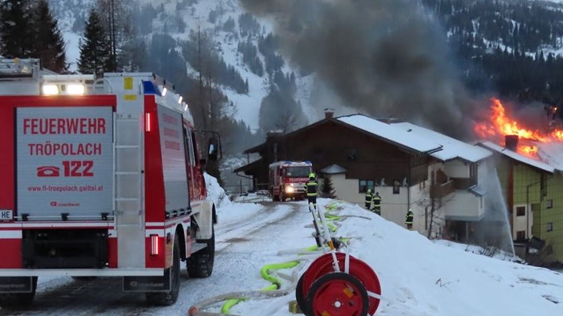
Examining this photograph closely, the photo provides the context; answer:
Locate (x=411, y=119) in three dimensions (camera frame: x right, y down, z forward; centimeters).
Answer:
(1153, -340, 5686)

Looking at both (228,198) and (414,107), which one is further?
(414,107)

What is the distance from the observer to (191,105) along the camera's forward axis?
170 ft

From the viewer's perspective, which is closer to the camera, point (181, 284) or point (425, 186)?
point (181, 284)

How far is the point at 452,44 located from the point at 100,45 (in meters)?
44.9

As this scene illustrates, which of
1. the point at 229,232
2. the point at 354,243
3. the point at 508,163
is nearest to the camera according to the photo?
the point at 354,243

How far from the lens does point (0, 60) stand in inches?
292

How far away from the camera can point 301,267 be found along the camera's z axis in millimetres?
10135

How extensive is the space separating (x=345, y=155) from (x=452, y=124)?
14.4 metres

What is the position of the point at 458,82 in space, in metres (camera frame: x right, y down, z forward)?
(16.31, -6.99, 58.88)

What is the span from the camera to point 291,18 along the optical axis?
4015cm

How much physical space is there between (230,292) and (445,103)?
50597mm

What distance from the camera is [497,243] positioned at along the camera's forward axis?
49048 millimetres

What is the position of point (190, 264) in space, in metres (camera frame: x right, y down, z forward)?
(-1.40, 1.64, 10.18)

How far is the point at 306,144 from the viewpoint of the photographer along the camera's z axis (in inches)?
1927

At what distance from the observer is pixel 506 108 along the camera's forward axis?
57.8m

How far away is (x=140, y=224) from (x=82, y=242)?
0.66 meters

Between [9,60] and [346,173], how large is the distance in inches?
1583

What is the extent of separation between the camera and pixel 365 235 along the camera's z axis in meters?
13.5

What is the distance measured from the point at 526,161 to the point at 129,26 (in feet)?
116

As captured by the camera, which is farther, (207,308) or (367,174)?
(367,174)

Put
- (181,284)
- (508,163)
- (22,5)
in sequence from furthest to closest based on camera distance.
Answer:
1. (508,163)
2. (22,5)
3. (181,284)

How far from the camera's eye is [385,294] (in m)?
7.71
